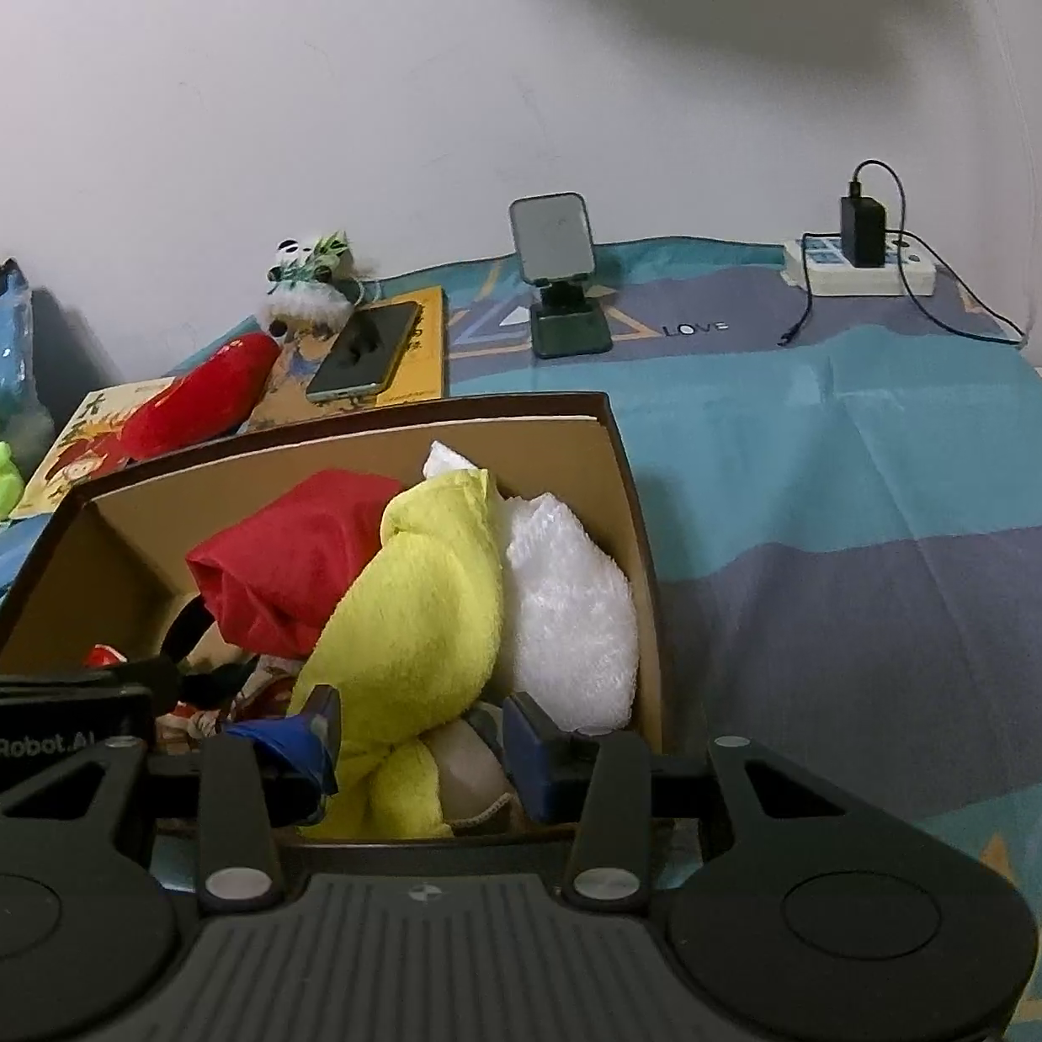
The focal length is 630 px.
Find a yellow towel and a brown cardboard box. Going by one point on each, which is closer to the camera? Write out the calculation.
Yellow towel: pixel (406, 647), depth ≈ 23.0 cm
Brown cardboard box: pixel (107, 575), depth ≈ 35.6 cm
Comparison: 23.0 < 35.6
Answer: yellow towel
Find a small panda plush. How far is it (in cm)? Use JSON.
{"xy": [303, 298], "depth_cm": 57.5}
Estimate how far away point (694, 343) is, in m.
0.470
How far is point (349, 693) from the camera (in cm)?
22.0
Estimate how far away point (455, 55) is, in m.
0.442
